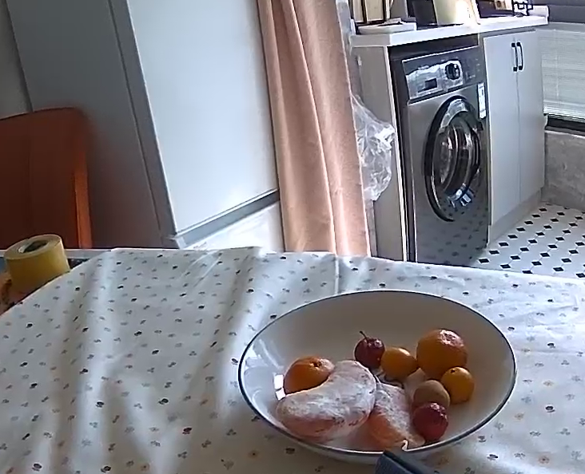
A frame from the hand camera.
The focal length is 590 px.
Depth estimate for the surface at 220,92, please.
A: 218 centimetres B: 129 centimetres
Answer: B
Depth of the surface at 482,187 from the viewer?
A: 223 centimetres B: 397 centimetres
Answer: A
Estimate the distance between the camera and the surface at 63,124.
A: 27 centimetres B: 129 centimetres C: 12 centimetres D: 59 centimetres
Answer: B
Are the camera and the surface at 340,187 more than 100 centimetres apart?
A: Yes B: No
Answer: A
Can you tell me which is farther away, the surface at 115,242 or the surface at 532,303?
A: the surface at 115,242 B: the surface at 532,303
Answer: A
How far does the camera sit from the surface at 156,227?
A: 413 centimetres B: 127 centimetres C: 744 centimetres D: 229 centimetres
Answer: B
